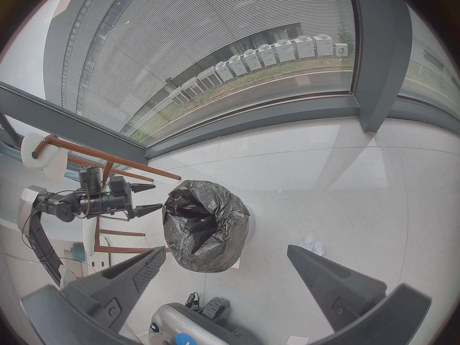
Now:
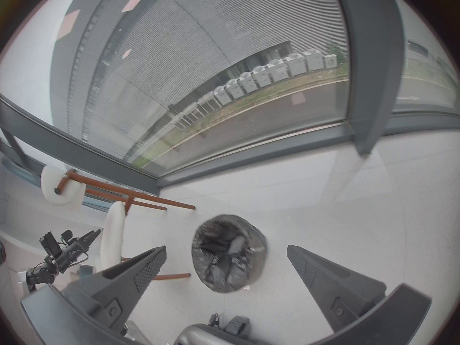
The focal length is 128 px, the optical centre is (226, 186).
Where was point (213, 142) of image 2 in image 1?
[203, 106]
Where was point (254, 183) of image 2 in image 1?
[244, 152]
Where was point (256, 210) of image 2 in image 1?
[245, 181]
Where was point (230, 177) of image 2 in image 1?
[219, 146]
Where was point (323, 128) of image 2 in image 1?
[327, 97]
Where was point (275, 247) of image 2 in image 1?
[262, 225]
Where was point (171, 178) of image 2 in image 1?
[159, 147]
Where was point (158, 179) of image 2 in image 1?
[146, 150]
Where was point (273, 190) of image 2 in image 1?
[265, 160]
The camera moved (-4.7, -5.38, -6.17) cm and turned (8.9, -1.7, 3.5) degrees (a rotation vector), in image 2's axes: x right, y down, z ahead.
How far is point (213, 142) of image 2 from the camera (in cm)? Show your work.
Match in image 1: (203, 106)
Lens distortion: too large to triangulate
Depth ≈ 70.4 cm
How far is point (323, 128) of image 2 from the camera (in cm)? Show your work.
Match in image 1: (327, 97)
Lens distortion: too large to triangulate
Depth ≈ 46.2 cm
